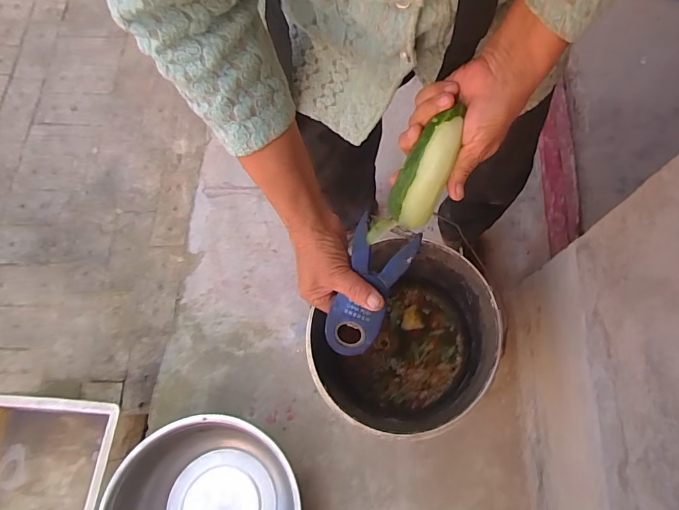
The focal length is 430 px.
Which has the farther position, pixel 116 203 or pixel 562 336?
pixel 116 203

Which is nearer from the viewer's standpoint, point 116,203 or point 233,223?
point 233,223

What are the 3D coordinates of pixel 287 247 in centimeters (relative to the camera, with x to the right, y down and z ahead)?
(-12.6, -1.8, 112.9)

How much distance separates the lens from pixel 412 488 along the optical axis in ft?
2.915

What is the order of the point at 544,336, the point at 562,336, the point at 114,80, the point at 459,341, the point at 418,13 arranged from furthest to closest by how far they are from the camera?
the point at 114,80
the point at 459,341
the point at 544,336
the point at 562,336
the point at 418,13

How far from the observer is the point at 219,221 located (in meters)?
1.221

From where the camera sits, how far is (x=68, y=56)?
1.529 m

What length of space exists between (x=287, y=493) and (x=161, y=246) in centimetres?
75.4

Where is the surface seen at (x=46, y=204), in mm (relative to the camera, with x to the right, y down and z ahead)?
(-867, -150, 1408)

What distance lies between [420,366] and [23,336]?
1.077m

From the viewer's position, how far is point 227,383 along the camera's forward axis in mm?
1020

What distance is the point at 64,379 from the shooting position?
125.1 centimetres

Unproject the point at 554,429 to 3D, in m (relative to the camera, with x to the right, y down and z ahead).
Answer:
(0.377, 0.305, 0.711)

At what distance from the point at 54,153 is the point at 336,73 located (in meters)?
1.259

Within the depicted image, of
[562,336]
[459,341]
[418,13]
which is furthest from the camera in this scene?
[459,341]

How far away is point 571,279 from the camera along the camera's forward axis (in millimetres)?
635

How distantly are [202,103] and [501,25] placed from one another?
0.830 feet

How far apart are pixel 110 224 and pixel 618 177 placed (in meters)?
1.371

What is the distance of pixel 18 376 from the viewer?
1285mm

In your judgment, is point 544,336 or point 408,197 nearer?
point 408,197

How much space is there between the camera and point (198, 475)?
3.186 feet

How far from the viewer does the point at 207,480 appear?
0.962m

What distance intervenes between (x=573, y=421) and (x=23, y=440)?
4.237 ft
